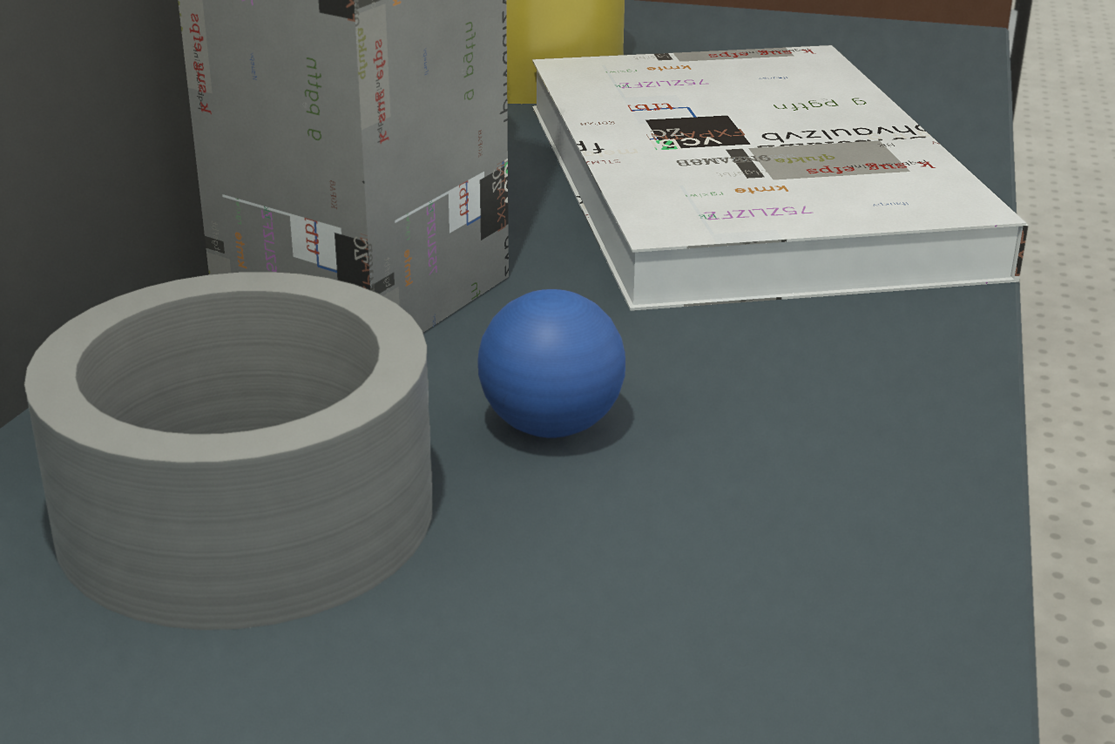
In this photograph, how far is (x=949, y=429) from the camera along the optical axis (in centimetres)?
45.8

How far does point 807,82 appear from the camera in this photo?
0.665m

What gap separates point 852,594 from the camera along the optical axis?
388 millimetres

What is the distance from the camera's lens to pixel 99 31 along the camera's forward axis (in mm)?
464

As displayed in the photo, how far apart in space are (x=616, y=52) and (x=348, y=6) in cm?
30.7

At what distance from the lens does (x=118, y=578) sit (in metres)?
0.372

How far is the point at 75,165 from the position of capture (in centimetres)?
46.4

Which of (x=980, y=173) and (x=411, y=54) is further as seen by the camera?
(x=980, y=173)

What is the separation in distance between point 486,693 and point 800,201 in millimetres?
259

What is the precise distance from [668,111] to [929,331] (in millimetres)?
170

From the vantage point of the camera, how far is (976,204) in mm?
549

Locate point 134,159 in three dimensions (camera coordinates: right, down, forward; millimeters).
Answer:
(-135, -68, 492)

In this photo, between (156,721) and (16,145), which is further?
(16,145)

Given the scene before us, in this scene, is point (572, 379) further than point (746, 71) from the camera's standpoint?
No

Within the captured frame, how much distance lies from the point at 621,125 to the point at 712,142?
39 mm

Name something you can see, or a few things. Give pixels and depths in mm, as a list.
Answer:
- ball [551,363]: 425 mm
- book [765,179]: 568 mm

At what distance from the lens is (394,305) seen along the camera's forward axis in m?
0.420

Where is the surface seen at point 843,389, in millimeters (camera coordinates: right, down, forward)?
(89, 6, 478)
